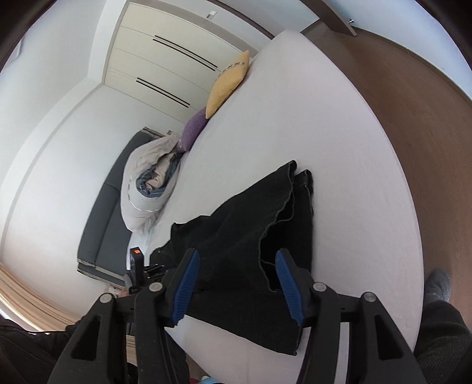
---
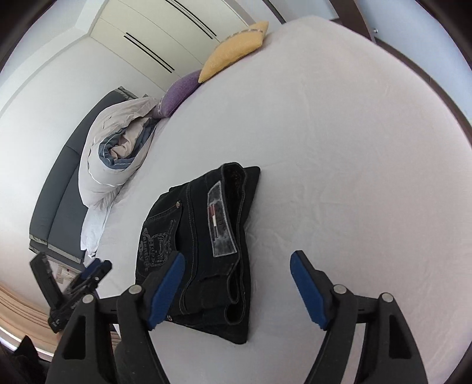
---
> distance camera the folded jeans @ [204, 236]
About 207 mm.
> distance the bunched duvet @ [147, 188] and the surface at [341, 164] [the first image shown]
About 990 mm, straight-line.
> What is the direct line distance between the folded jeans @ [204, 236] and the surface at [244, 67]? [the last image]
Somewhere around 607 mm.
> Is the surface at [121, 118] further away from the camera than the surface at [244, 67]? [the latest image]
Yes
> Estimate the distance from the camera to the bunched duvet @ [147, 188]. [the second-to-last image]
The camera is 946 mm from the bunched duvet @ [147, 188].
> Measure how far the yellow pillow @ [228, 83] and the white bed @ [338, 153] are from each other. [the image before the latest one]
Best guess: 832 mm.
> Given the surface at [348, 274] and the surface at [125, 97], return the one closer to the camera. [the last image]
The surface at [348, 274] is the nearer one.
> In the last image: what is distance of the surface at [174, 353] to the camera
Roughly 183 mm from the viewpoint.
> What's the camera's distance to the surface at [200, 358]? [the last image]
That's 159 mm.
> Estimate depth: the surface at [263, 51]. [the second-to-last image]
Looks like 806 mm.
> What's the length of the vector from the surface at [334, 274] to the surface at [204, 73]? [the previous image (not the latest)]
~2307 mm
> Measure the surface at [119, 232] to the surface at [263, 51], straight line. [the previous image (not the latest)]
Roughly 1913 mm in a straight line.
